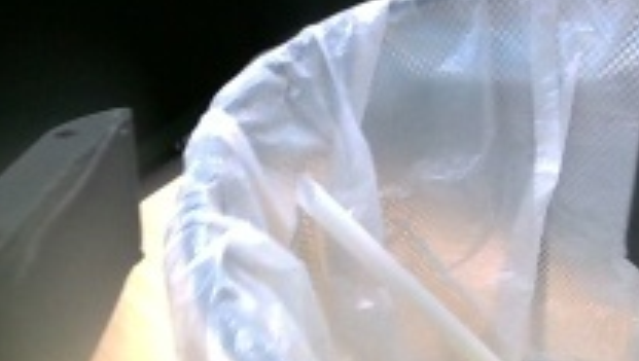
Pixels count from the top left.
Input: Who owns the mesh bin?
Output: Can't tell from the photo.
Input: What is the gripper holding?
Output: Nothing that can be seen.
Input: Can you tell how far the pale blue bag at (217, 199) is from the camera in mm?
Output: 206 mm.
Input: If I'm looking through this camera, how far away is the surface at (368, 316) in mm?
Output: 317 mm.
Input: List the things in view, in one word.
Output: Bin, liner, straw-like stick, grey gripper-like part, light-coloured surface
Input: What's the distance to the surface at (637, 7) from the camera position in mm?
Output: 274 mm.
